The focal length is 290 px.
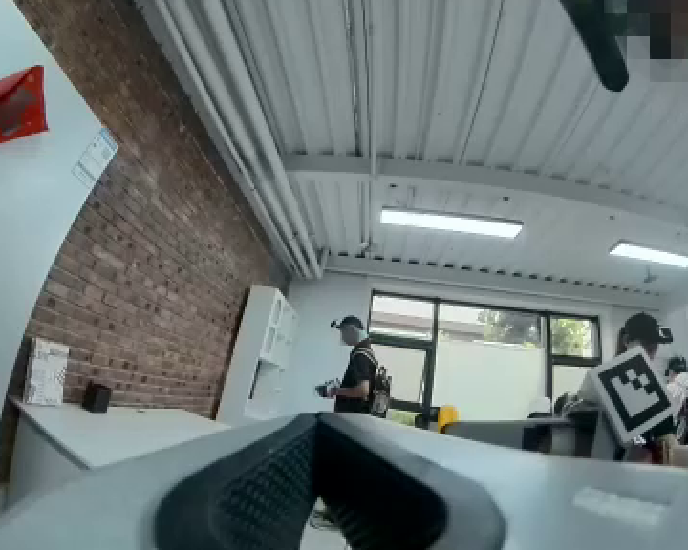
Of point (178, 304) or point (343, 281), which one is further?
point (343, 281)

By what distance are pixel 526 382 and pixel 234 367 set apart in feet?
11.694

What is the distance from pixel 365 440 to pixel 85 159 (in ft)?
2.345

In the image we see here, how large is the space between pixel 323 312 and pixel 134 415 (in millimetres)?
2584

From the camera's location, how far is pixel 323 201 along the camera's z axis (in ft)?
9.398

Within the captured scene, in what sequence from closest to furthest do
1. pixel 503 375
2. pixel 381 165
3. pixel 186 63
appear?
pixel 186 63 → pixel 381 165 → pixel 503 375

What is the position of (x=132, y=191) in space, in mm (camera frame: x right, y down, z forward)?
(-1032, -424, 1180)

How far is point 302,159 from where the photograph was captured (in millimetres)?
2262

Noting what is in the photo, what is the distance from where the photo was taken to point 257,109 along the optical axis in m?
1.498

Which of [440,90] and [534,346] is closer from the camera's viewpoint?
[440,90]

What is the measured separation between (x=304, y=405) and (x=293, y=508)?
3357 mm

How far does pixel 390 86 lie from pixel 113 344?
2193mm

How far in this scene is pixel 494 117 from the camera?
1737 millimetres

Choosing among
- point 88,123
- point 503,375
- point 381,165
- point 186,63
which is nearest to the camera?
point 88,123

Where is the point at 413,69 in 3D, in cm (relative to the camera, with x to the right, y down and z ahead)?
(45.2, -124.6, 155.7)

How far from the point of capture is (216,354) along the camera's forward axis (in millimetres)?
2163

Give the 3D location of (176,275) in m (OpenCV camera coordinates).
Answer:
(-1.029, 0.003, 1.606)

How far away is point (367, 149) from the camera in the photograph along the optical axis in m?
2.181

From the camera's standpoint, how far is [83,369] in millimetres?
961

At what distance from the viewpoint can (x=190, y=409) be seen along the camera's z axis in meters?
1.821

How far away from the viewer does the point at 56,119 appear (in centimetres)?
34.8

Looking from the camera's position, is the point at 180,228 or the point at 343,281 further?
the point at 343,281

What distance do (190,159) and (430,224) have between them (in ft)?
5.891
